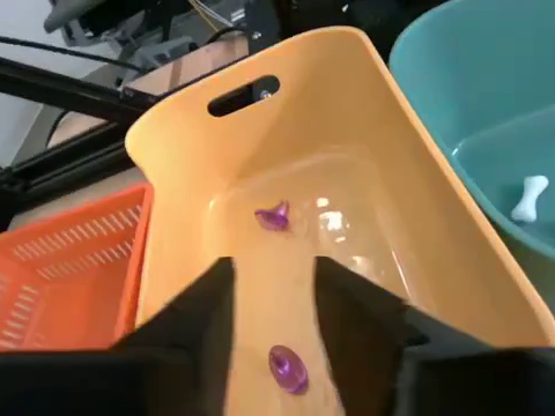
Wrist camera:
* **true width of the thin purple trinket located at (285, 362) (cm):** 1.5
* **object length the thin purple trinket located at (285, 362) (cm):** 2.4
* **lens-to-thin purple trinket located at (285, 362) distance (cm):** 17.7
